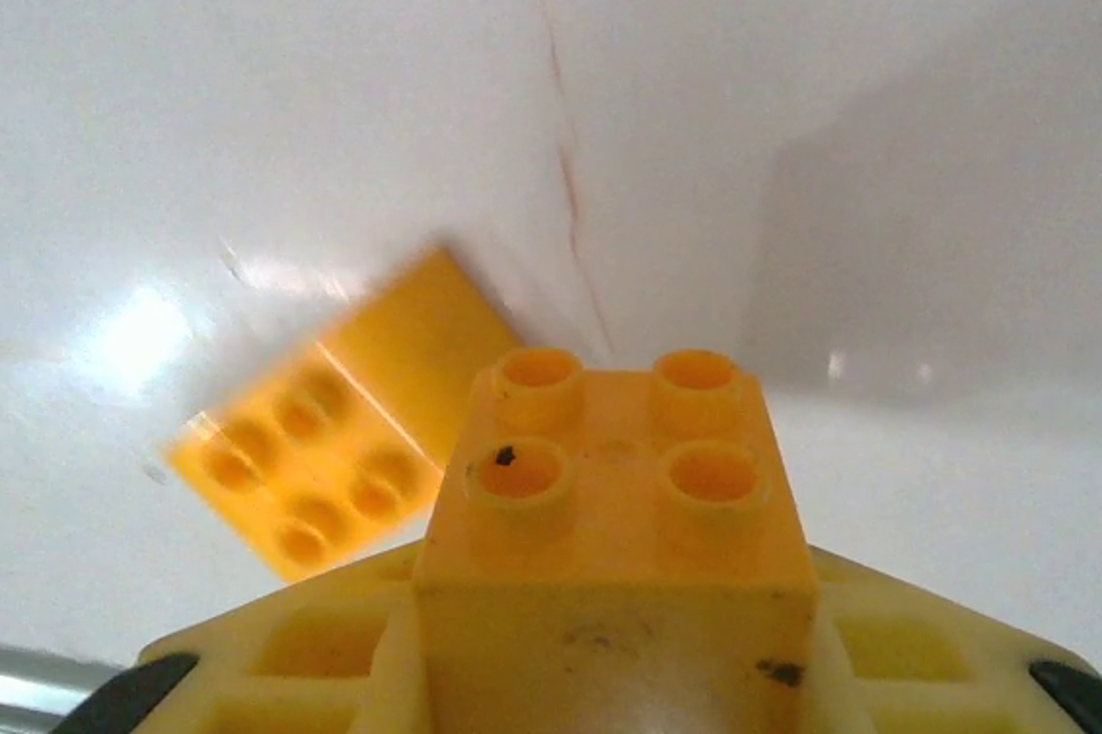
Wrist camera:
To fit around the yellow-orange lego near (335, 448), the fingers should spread 2.9 cm.
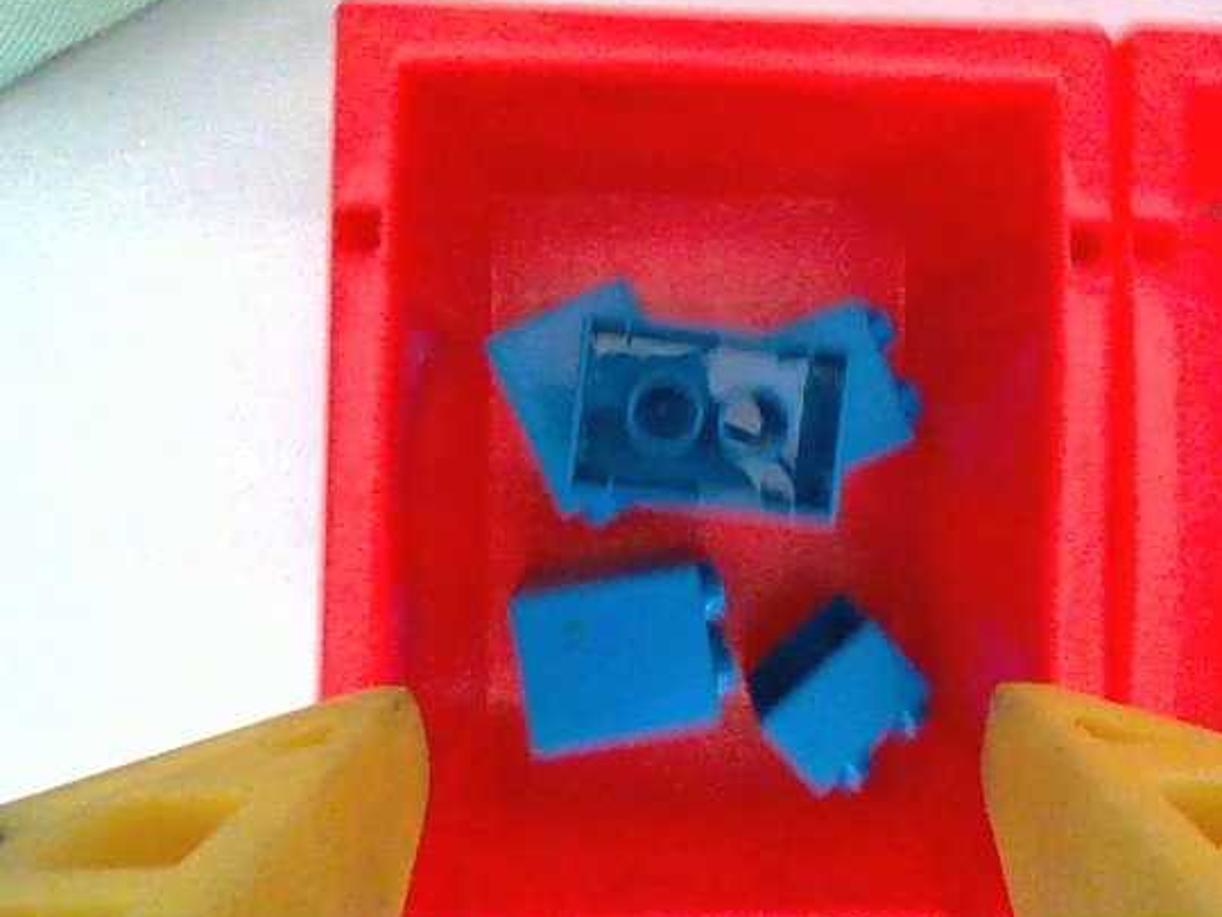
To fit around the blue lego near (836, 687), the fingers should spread 3.1 cm.
